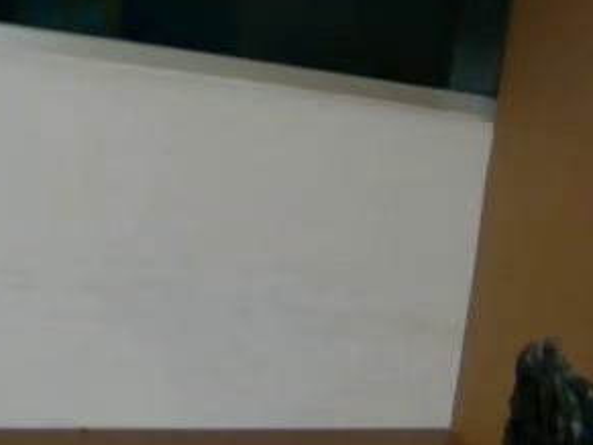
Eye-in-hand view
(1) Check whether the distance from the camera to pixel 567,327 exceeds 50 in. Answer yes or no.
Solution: no
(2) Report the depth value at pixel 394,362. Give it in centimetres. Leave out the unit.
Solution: 75.0
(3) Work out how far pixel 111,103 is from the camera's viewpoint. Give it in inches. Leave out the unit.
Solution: 22.7
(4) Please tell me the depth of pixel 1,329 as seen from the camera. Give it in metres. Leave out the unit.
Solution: 0.573
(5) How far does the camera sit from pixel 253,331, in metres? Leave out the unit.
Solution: 0.675
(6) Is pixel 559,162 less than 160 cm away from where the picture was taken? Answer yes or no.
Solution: yes
